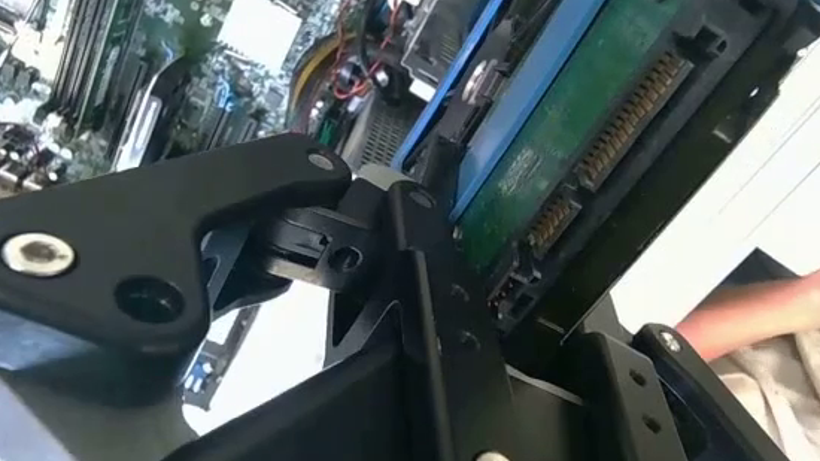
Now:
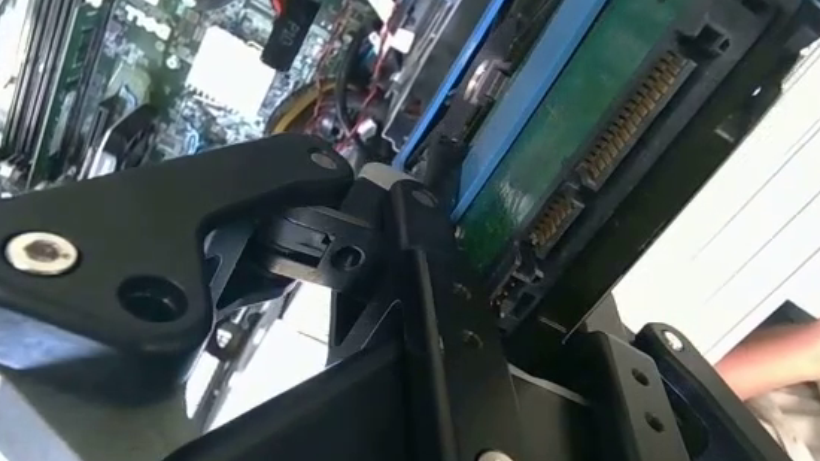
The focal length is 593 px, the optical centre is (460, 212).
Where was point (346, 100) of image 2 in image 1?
[365, 45]
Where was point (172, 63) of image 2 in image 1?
[205, 21]
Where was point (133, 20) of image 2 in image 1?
out of view
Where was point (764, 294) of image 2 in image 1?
[743, 242]
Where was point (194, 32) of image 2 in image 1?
out of view
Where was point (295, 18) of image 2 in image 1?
out of view
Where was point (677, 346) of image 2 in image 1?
on the gripper
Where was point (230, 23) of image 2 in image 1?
out of view
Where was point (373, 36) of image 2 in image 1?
out of view
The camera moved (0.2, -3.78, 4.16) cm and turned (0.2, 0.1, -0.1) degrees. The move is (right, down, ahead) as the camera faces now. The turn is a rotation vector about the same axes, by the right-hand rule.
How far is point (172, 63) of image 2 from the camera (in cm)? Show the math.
In image 1: (205, 21)
Lens distortion: small
With the camera's turn undone = (205, 21) rotated by (-0.2, -0.1, 0.1) degrees = (204, 23)
Disparity in y = 23 - 63 = -40 px
Pixels from centre = 23 - 212 = -189 px
Depth = (focal length * move down - pixels from centre * move ahead) / disparity = (593 * (-3.78) - (-189) * 4.16) / (-40) = (-2241.54 - (-786.24)) / (-40) = -1455.3 / (-40) = 36.4 cm
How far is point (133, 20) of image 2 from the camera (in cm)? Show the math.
In image 1: out of view, so can't triangulate
Estimated depth ≈ 34.6 cm
